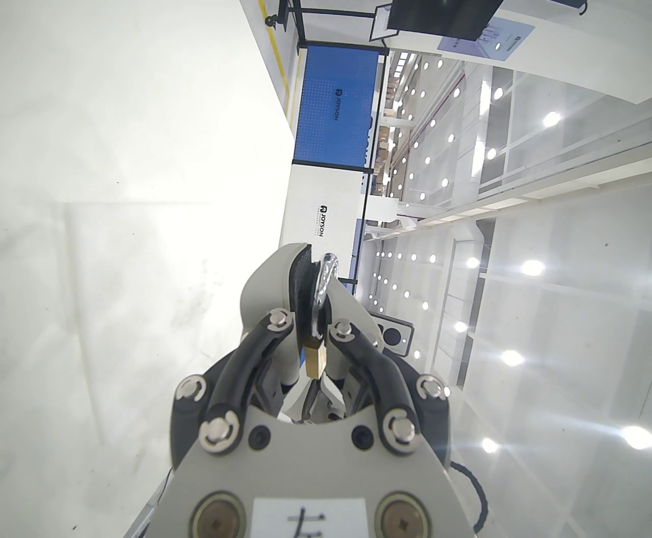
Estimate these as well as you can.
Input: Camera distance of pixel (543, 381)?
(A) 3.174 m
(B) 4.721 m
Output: B
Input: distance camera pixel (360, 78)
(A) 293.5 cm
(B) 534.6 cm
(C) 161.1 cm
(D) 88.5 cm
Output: A
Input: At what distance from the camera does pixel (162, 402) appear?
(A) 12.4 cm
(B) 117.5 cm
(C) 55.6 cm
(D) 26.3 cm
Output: D
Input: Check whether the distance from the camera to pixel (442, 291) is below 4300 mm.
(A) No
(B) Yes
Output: A
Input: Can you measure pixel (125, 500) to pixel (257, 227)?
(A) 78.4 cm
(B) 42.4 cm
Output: B
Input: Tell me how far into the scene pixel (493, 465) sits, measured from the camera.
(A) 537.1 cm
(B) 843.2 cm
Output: A
